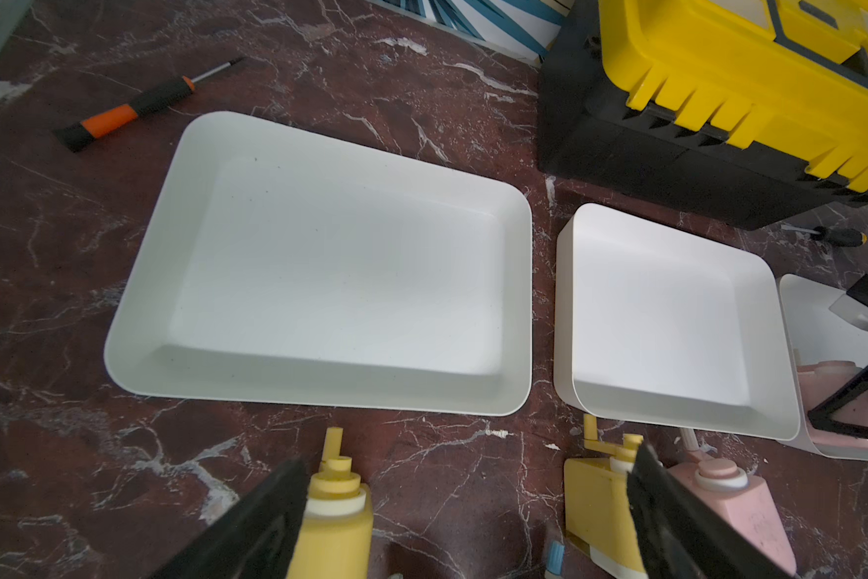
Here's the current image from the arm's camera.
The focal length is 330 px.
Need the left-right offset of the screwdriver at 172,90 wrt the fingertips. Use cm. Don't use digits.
Left twenty-three centimetres.
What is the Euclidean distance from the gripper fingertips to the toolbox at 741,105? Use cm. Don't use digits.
Thirty-one centimetres.
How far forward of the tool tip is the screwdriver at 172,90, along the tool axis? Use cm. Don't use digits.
Twenty-four centimetres.
